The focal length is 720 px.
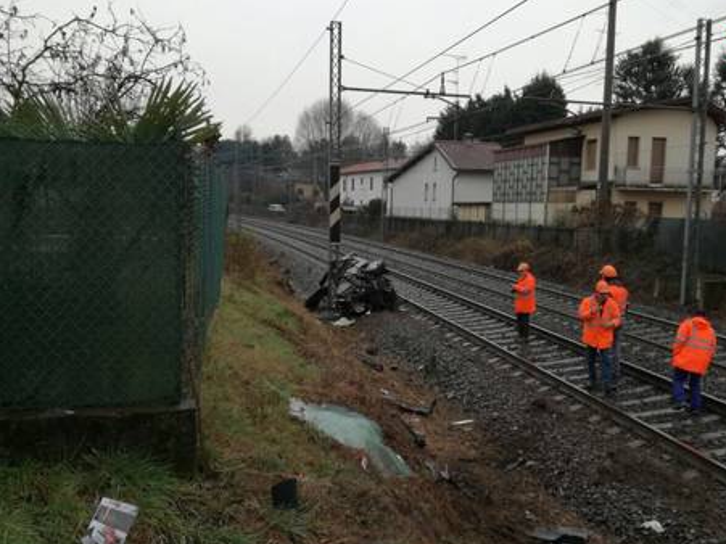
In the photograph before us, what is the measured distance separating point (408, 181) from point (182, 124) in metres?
58.5

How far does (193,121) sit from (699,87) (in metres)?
15.9

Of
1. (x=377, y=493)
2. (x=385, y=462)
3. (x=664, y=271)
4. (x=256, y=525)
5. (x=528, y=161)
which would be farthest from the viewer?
(x=528, y=161)

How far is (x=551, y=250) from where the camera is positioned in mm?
28193

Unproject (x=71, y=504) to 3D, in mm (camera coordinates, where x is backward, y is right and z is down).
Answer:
(-3770, -1521, 1217)

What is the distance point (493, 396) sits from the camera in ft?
33.0

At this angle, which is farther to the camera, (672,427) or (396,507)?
(672,427)

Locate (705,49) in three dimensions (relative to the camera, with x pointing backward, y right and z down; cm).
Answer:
(-1676, 805, -523)

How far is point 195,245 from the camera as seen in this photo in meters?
5.57

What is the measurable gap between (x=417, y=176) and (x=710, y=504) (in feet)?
179

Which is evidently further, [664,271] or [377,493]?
[664,271]

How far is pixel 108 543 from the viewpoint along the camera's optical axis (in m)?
3.51

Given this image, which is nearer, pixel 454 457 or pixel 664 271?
pixel 454 457

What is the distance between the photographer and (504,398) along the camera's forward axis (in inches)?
390

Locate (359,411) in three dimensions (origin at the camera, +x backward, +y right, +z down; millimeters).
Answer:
(-7469, -33, 1456)

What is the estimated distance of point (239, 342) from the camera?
340 inches

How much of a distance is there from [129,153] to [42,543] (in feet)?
7.28

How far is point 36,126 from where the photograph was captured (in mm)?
4745

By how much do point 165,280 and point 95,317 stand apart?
458 millimetres

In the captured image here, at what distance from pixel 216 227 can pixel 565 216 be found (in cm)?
2329

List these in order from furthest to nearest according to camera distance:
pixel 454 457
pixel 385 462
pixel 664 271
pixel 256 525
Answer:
pixel 664 271
pixel 454 457
pixel 385 462
pixel 256 525

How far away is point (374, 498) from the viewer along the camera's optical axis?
4.82 meters

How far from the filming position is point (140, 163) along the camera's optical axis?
4405mm
